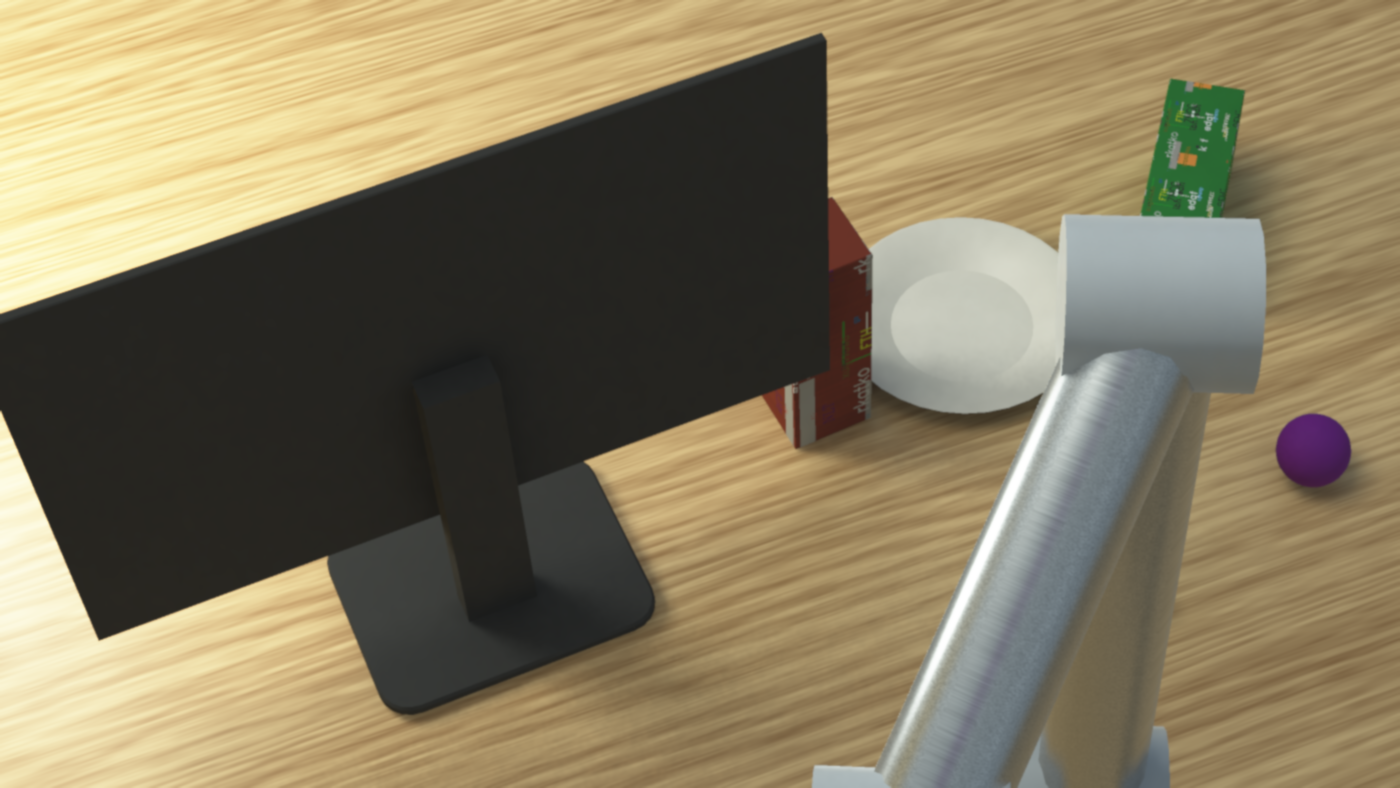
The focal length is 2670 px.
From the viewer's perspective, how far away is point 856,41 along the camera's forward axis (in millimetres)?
2369

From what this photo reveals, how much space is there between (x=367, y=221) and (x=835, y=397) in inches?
20.51

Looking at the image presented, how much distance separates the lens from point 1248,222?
4.308ft

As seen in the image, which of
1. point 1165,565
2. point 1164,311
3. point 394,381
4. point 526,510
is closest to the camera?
point 1164,311

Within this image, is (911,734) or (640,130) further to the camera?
(640,130)

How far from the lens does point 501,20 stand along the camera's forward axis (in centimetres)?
240.5

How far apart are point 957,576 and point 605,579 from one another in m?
0.267

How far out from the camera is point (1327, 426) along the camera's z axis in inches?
79.80

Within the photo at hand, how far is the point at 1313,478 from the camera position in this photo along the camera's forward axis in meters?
2.029

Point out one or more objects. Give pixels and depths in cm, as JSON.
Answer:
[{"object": "plate", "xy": [963, 315], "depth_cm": 217.3}, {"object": "ball", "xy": [1313, 450], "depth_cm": 202.0}]

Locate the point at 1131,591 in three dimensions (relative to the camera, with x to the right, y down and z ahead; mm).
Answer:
(238, 109, 1473)

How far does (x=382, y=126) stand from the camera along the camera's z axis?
7.655 ft

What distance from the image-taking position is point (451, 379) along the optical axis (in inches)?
71.20

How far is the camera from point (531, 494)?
81.82 inches

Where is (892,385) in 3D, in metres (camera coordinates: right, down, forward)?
(0.153, -0.007, 2.116)

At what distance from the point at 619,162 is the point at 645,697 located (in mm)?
449

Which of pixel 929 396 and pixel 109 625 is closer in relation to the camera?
pixel 109 625

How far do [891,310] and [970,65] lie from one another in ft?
0.946
